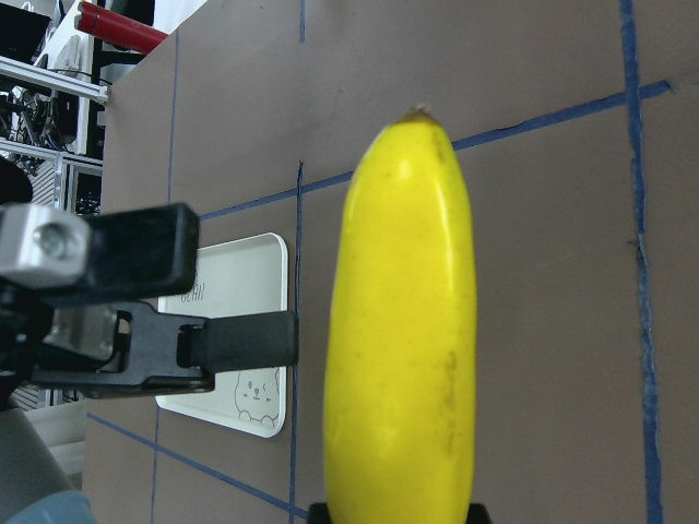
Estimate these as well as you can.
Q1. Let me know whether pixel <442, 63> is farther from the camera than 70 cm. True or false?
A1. false

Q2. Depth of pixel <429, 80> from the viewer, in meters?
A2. approx. 0.519 m

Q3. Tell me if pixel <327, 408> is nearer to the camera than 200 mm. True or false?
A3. true

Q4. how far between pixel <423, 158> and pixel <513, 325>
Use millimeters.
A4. approx. 332 mm

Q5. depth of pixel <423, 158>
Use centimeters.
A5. approx. 12.9 cm

